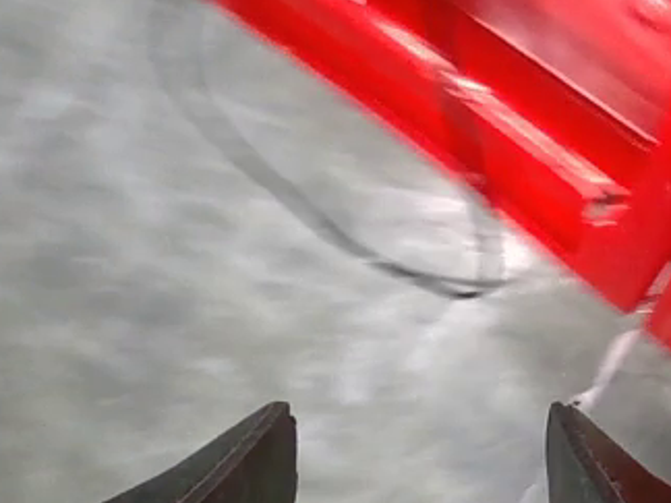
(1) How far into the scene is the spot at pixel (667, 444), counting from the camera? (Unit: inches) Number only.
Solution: 6.8
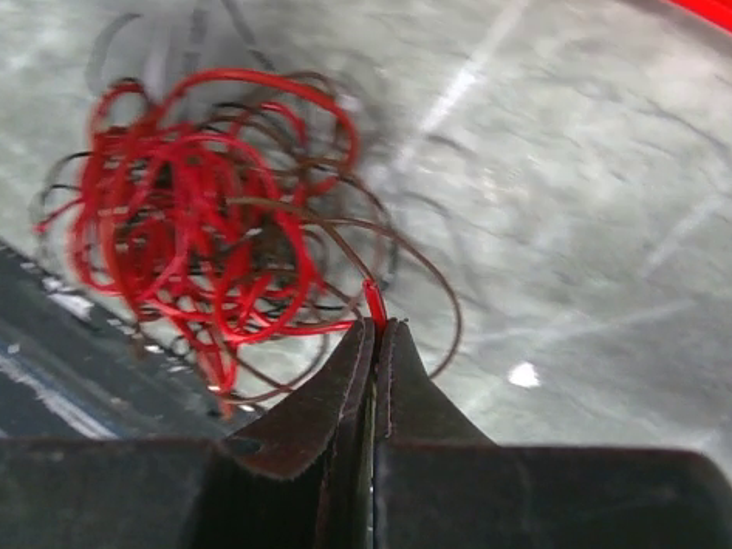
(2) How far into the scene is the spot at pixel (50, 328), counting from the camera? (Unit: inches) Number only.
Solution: 12.5
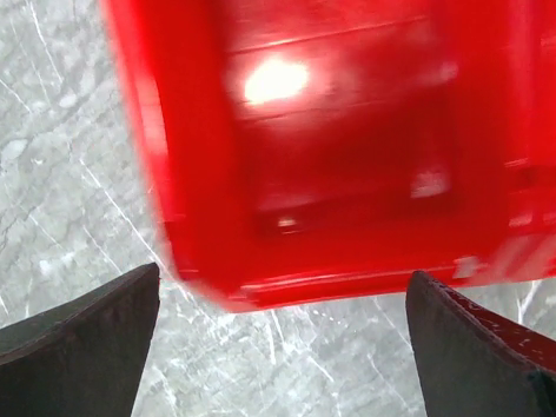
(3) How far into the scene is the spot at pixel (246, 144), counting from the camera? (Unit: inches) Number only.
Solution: 8.6
